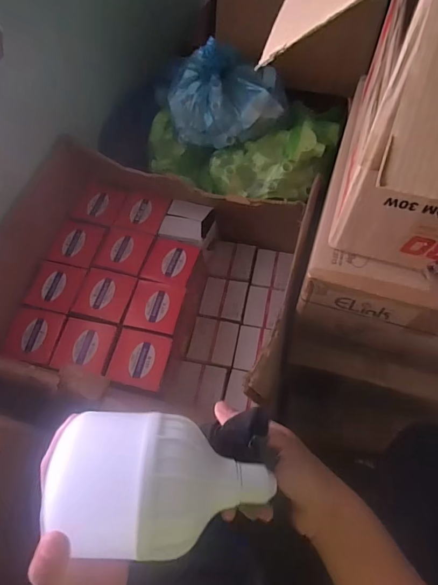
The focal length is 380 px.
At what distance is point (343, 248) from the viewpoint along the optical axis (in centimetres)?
57.3

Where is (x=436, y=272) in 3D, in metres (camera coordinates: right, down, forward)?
(0.321, -0.029, 0.557)

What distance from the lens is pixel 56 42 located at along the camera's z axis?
2.705ft

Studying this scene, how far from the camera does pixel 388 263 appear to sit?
0.572 m

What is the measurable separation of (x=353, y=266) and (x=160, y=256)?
50.5 centimetres

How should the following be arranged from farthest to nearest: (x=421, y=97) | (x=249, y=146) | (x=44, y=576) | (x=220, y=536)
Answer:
(x=249, y=146) → (x=220, y=536) → (x=421, y=97) → (x=44, y=576)

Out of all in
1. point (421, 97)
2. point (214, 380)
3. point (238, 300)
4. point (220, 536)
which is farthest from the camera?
point (238, 300)

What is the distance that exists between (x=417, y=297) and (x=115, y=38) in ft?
3.021

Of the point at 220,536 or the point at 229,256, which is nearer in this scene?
the point at 220,536

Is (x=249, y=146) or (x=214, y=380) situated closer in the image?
(x=249, y=146)

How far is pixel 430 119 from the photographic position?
27.7cm

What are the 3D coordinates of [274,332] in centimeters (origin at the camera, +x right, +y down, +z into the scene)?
(9.6, 6.9, 65.6)

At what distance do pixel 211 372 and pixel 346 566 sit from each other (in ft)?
2.217

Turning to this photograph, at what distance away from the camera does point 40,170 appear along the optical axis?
89.1cm

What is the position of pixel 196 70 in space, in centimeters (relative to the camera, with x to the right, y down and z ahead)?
(-5.1, -49.1, 83.7)

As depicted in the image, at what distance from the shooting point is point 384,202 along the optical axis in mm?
478

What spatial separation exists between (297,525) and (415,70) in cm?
36.1

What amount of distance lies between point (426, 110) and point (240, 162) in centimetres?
61.9

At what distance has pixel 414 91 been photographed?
0.276 m

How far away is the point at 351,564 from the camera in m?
0.285

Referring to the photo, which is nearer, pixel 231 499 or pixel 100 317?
pixel 231 499

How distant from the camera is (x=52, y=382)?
68.0cm

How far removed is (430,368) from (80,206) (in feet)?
2.941
